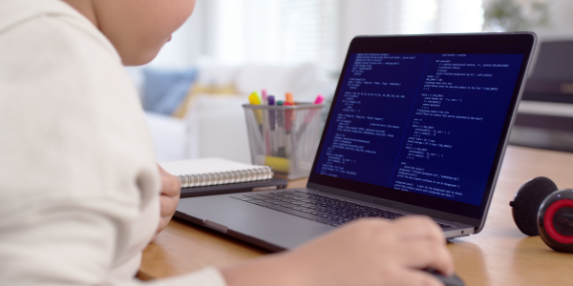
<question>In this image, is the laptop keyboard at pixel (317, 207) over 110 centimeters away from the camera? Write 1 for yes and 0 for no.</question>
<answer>0</answer>
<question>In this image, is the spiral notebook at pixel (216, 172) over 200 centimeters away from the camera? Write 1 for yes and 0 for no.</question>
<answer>0</answer>
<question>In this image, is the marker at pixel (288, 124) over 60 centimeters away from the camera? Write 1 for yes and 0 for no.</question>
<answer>1</answer>
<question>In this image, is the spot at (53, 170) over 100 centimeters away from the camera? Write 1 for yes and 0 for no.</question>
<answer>0</answer>
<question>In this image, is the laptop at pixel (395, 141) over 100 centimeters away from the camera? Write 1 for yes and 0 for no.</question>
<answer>0</answer>
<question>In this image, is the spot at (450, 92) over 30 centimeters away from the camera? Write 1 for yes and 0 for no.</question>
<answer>1</answer>
